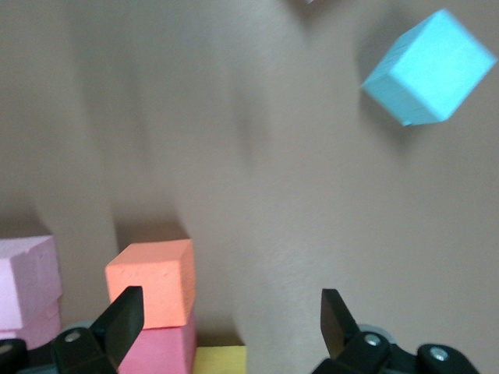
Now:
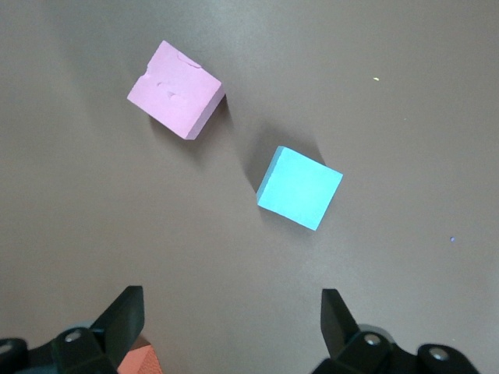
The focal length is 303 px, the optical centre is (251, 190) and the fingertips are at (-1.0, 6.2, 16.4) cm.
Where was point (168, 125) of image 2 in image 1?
out of view
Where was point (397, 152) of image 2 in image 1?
out of view
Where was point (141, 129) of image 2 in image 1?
out of view
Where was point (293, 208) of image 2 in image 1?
[432, 85]
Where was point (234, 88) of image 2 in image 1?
out of view
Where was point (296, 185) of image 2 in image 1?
[441, 59]
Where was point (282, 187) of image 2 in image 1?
[425, 57]
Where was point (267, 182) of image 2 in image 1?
[404, 50]
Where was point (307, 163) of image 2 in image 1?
[461, 34]
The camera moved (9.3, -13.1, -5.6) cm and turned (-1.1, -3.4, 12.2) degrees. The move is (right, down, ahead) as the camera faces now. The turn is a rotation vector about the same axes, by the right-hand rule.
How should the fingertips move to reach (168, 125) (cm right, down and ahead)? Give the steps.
Same point in image 1: out of view, so can't triangulate
Depth ≈ 26.8 cm
Right of the camera = (x - centre x) × depth / focal length = (168 - 251) × 26.8 / 303 = -7.3 cm
Down from the camera = (y - centre y) × depth / focal length = (125 - 190) × 26.8 / 303 = -5.7 cm
From the fingertips = (right, down, depth) - fingertips = (-7.3, -5.7, 26.8) - (-1.0, 6.2, 16.4) = (-6.3, -11.9, 10.4) cm
If I closed now, would that point be between the fingertips? no
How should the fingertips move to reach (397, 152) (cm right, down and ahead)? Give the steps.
Same point in image 1: out of view, so can't triangulate
Depth ≈ 33.3 cm
Right of the camera = (x - centre x) × depth / focal length = (397 - 251) × 33.3 / 303 = 16.0 cm
Down from the camera = (y - centre y) × depth / focal length = (152 - 190) × 33.3 / 303 = -4.2 cm
From the fingertips = (right, down, depth) - fingertips = (16.0, -4.2, 33.3) - (-1.0, 6.2, 16.4) = (17.0, -10.4, 16.9) cm
If I closed now, would that point be between the fingertips? no
